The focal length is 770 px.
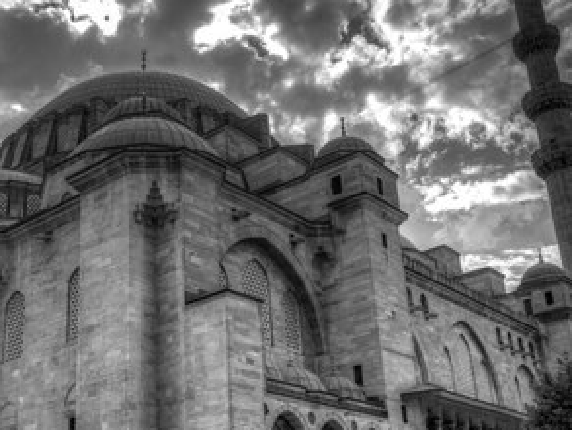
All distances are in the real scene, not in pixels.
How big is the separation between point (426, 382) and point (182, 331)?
14175mm

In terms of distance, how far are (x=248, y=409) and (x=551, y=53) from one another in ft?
111

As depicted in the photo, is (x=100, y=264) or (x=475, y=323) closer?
(x=100, y=264)

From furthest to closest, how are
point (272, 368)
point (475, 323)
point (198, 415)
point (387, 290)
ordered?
point (475, 323) > point (387, 290) > point (272, 368) > point (198, 415)

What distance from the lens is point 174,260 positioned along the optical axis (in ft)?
68.2

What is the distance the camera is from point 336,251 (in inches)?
1060

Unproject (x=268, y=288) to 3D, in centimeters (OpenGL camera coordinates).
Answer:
(-60, -243, -2538)

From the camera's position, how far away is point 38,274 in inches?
968

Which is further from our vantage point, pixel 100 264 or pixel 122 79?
pixel 122 79

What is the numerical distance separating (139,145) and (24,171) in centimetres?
1831

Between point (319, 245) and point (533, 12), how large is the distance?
1032 inches

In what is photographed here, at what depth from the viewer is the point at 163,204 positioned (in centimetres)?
2153

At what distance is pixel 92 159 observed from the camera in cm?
2501

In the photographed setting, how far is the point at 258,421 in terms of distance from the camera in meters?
18.6

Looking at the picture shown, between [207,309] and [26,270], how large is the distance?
868 centimetres

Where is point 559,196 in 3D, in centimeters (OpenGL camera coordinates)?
(1484, 97, -4329)

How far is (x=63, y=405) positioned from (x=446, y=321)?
18.3m

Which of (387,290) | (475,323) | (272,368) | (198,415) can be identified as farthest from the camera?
(475,323)

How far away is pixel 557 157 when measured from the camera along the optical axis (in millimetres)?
42969

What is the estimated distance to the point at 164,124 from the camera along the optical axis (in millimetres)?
24304

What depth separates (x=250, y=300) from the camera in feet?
64.2

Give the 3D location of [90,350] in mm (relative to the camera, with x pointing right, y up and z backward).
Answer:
(-5248, -3649, -20244)

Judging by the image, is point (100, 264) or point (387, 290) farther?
point (387, 290)
